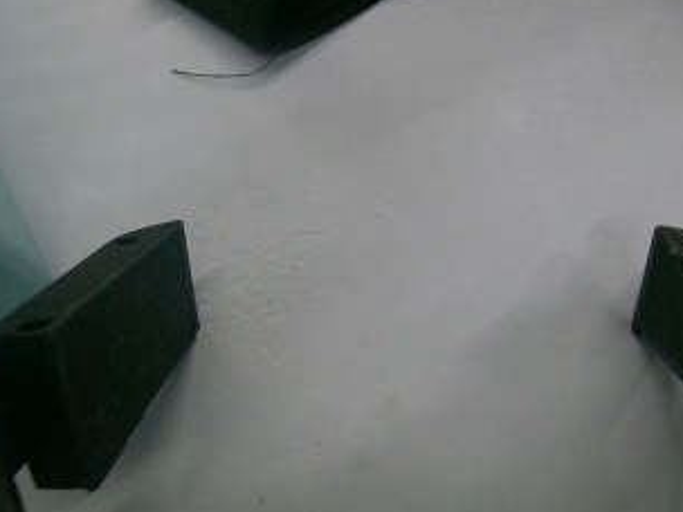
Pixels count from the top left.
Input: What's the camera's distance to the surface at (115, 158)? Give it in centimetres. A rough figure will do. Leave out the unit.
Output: 12
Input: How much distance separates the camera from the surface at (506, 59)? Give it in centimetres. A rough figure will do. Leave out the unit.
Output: 13
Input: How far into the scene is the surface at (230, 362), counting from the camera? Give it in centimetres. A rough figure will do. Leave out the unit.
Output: 10
